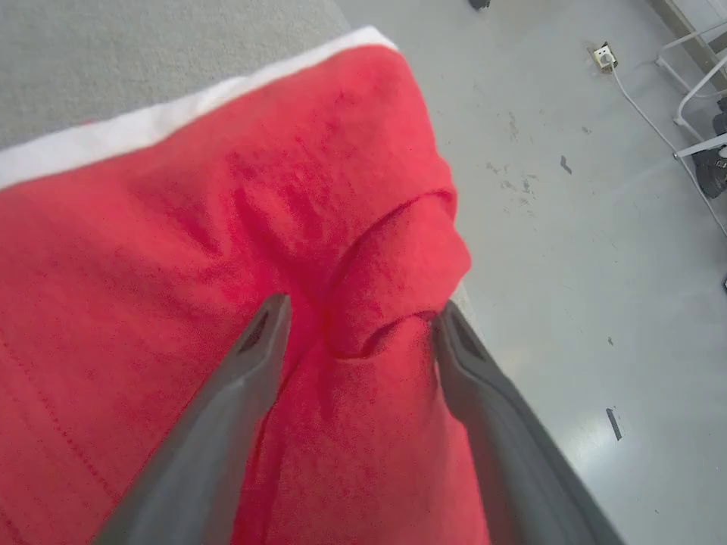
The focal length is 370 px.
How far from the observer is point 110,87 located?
0.483 ft

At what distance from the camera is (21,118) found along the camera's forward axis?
0.125 metres

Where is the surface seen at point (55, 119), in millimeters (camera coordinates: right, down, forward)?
(-115, -58, 131)

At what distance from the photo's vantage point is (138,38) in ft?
0.534

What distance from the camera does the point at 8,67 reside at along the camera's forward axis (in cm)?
12.8

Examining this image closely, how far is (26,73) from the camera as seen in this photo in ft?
0.428

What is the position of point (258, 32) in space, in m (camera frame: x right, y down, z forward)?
(-0.060, -0.138, 0.210)

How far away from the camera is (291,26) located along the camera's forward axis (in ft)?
0.761

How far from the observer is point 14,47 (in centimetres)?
13.1

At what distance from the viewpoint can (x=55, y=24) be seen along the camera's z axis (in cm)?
14.3

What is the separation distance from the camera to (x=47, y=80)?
0.134m
